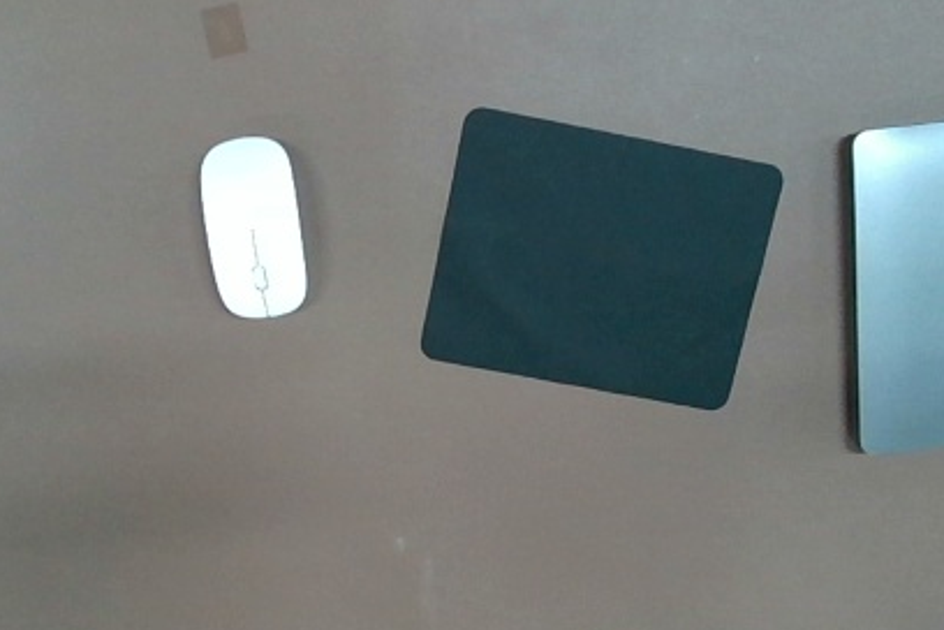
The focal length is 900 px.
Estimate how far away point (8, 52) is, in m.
0.559
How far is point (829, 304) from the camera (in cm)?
58.4
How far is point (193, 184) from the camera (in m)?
0.572
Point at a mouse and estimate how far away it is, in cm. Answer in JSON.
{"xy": [257, 230], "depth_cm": 56.7}
